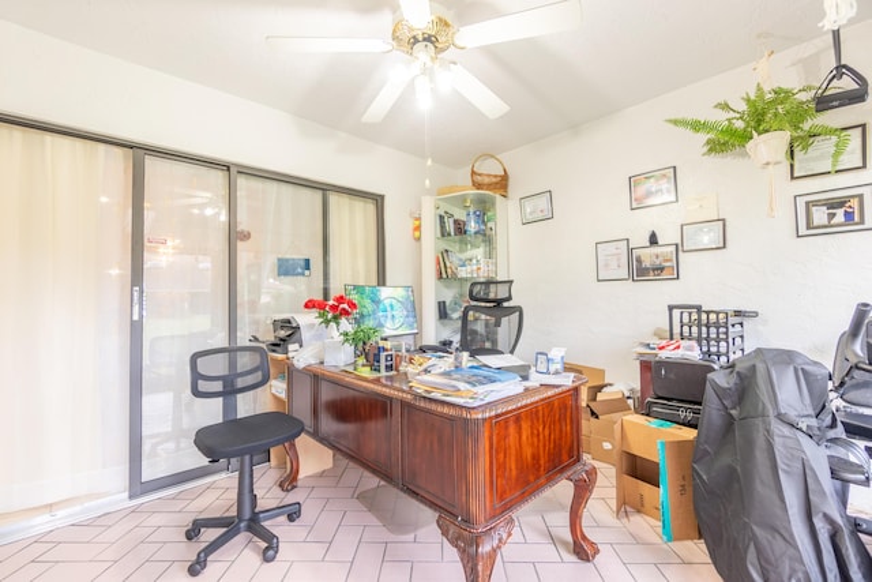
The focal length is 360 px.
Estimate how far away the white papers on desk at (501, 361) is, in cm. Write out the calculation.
Edge pixels: (480, 363), (524, 361)
Physical size ~ 19.6 cm
Size in the image = sqrt((524 - 480)**2 + (363 - 361)**2) = 44 px
Depth = focal length * physical size / size in the image = 360 * 19.6 / 44 = 160.4 cm
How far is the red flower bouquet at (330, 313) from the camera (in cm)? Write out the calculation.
Edge pixels: (304, 309), (356, 302)
Physical size ~ 28.3 cm
Size in the image = sqrt((356 - 304)**2 + (309 - 302)**2) = 52 px
Depth = focal length * physical size / size in the image = 360 * 28.3 / 52 = 195.9 cm
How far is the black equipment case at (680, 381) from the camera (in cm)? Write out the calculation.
Edge pixels: (651, 367), (717, 367)
Physical size ~ 34.5 cm
Size in the image = 717 - 651 = 66 px
Depth = focal length * physical size / size in the image = 360 * 34.5 / 66 = 188.2 cm
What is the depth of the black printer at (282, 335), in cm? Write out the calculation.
Edge pixels: (284, 316), (284, 354)
Physical size ~ 24.9 cm
Size in the image = 354 - 316 = 38 px
Depth = focal length * physical size / size in the image = 360 * 24.9 / 38 = 235.9 cm
